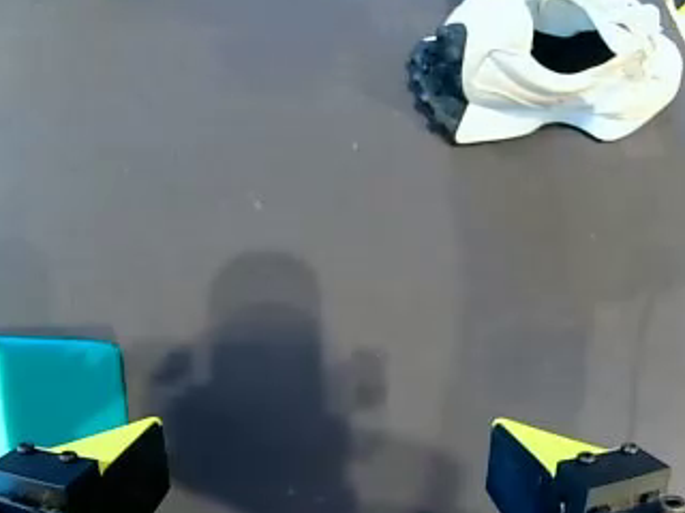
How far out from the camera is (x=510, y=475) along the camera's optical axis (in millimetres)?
98

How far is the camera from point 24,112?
0.280 m

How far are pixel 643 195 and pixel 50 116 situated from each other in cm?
51.0

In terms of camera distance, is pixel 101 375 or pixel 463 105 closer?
pixel 101 375

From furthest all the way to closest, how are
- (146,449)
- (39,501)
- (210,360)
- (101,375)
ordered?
(210,360)
(101,375)
(146,449)
(39,501)

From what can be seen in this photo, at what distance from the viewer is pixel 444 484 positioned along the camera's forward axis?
27.9 cm

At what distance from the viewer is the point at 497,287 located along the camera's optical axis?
1.019 ft

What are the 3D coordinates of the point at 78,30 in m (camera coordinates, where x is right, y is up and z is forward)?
(-0.221, 0.190, 0.299)

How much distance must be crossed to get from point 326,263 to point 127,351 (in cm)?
14.3

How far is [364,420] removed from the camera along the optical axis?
28.0cm

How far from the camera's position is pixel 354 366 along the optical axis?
285 millimetres

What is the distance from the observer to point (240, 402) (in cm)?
27.0

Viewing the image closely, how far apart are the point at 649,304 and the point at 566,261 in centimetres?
10.4

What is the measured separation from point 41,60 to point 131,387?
274mm

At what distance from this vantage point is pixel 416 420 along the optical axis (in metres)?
0.285

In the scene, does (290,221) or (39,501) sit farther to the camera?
(290,221)

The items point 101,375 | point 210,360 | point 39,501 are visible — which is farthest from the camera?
point 210,360

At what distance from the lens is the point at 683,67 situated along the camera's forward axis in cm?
40.6

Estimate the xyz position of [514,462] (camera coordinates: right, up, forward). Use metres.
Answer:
(0.042, -0.050, 0.096)

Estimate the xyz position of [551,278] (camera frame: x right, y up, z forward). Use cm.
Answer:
(15.9, -1.7, 31.9)

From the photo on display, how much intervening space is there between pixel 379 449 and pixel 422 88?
0.836ft

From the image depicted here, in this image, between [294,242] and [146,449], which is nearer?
[146,449]

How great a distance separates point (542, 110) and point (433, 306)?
16.7 centimetres
